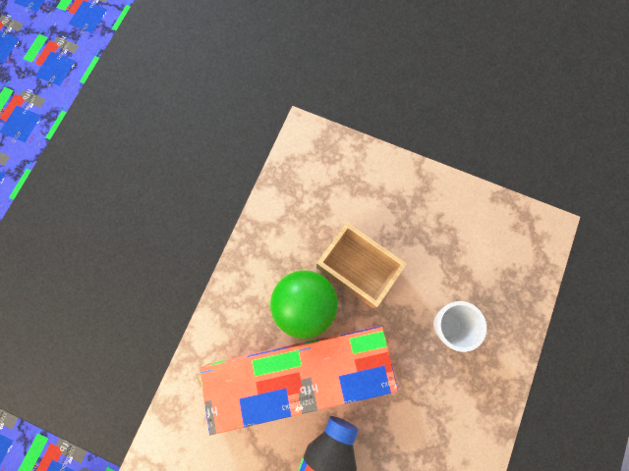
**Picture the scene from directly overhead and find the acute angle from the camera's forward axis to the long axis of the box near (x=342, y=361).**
78 degrees

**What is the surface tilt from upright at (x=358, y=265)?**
90 degrees

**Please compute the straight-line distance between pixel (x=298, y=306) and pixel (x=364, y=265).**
0.105 m

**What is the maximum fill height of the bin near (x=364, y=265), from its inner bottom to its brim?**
0.035 m

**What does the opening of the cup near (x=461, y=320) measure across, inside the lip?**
0.041 m

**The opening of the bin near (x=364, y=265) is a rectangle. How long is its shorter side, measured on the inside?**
0.045 m

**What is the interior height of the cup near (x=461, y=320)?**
0.039 m

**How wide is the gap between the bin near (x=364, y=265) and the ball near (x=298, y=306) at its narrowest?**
0.007 m

